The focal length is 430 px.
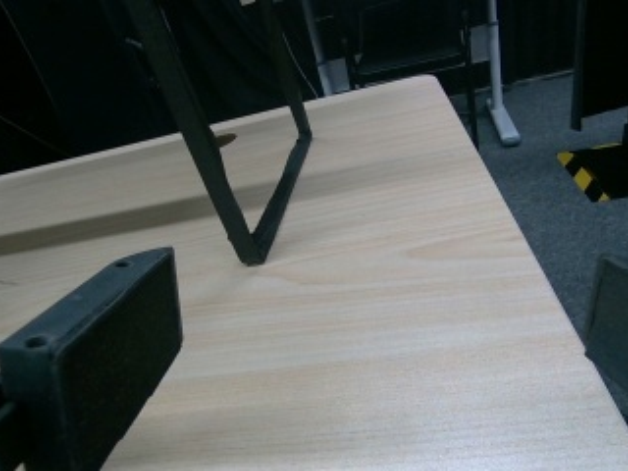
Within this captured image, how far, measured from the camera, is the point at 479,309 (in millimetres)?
171

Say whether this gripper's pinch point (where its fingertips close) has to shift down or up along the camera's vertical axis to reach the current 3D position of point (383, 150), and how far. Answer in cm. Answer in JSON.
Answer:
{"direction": "up", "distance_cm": 7.4}

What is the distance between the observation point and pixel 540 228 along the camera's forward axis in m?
1.148

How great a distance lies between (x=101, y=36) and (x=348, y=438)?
178.7 cm

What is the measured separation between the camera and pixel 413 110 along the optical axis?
397 mm

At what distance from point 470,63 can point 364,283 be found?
150.0 cm

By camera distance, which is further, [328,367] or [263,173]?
[263,173]

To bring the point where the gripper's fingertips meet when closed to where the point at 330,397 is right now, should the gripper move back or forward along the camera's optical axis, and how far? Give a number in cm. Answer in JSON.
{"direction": "forward", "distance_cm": 4.5}

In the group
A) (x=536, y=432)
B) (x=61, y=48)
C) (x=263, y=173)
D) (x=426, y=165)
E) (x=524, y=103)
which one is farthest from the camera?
(x=524, y=103)

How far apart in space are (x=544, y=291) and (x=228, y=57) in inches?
90.43

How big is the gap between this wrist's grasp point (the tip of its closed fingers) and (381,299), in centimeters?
8.5

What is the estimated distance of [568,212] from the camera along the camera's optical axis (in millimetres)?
1164

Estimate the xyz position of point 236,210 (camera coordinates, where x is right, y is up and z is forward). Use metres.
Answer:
(-0.040, 0.013, 0.226)

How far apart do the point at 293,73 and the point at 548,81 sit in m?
2.166

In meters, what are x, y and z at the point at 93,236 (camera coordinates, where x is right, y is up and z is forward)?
(-0.174, -0.001, 0.348)

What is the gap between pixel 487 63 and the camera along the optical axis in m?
1.860

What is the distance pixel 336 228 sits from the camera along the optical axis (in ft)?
0.840

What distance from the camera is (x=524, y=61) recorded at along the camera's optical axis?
202.6 cm

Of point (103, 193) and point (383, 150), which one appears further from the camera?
point (103, 193)

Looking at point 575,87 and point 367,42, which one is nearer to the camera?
point 575,87

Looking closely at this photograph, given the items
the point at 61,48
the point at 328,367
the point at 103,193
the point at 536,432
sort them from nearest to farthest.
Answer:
the point at 536,432 < the point at 328,367 < the point at 103,193 < the point at 61,48

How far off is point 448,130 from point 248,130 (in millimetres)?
238

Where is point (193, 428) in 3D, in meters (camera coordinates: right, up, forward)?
(-0.045, -0.073, 0.164)

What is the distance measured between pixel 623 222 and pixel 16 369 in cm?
132.4

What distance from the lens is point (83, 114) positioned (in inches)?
67.15

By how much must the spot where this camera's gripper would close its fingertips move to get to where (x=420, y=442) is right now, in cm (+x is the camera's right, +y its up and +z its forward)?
(1.8, -5.9, 2.1)

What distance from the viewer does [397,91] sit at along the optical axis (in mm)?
465
